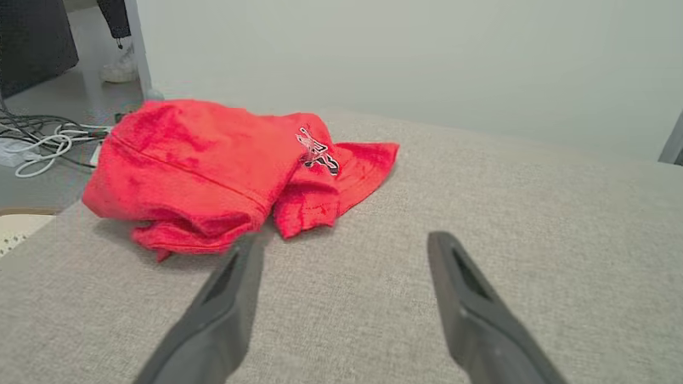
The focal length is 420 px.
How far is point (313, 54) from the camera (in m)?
0.738
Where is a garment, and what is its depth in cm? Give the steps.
Location: (206, 165)
Edge pixels: (96, 169), (361, 201)
Apparent size = sqrt((361 - 96)**2 + (201 - 169)**2) = 267 px
Physical size ~ 17.6 cm
Distance from the camera = focal length * physical size / apparent size = 420 * 17.6 / 267 = 27.7 cm
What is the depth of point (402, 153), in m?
0.390
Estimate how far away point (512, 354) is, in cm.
6.9
